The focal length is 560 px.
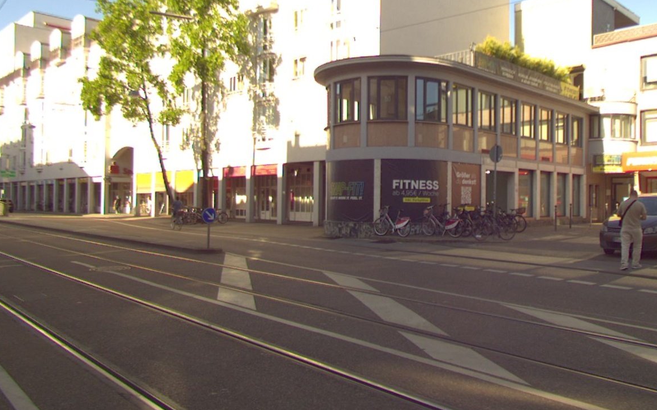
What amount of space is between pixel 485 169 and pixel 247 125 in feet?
58.0

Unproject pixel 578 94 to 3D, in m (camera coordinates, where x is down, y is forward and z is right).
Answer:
(-6.08, 30.31, 14.09)

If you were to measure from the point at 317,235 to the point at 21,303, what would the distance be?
17.9 meters

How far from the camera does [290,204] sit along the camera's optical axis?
123ft

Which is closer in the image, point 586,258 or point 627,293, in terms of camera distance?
point 627,293

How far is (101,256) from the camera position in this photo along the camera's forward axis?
54.5 feet

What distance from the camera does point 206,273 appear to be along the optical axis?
12.5m

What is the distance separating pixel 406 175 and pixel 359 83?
153 inches

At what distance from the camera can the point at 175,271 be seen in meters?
12.9

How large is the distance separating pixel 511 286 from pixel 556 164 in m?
18.9

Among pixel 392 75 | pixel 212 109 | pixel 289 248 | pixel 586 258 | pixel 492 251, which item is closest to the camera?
pixel 586 258

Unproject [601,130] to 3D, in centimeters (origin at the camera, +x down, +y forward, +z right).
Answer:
(-406, 2988, 1525)

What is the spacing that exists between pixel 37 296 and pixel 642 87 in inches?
1228

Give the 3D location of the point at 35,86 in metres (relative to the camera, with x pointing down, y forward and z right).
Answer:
(-13.09, 67.72, -32.79)

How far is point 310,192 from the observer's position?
118 ft

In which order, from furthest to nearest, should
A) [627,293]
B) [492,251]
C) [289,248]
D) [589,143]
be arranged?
[589,143] → [289,248] → [492,251] → [627,293]

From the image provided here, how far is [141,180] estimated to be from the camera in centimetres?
4761

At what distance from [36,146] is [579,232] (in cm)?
6352

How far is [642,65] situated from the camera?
2988 cm

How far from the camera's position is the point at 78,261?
14955 mm

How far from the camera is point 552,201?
27.2 meters

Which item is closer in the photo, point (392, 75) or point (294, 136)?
point (392, 75)

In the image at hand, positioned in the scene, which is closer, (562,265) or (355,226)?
(562,265)
